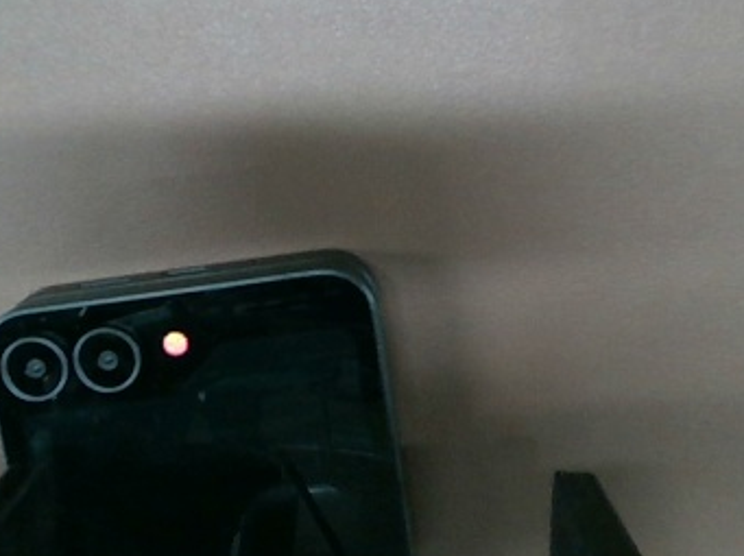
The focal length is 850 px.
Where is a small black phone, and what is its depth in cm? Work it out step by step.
Position in the image: (204, 411)
Opposite edges: (54, 507), (400, 460)
Apparent size = √((400 − 54)² + (507 − 460)²) = 349 px
True size ≈ 6.1 cm
Depth = focal length × true size ÷ apparent size = 850 × 6.1 ÷ 349 = 14.9 cm
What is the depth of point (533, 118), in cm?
15.3
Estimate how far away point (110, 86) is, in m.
0.153
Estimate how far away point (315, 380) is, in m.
0.142
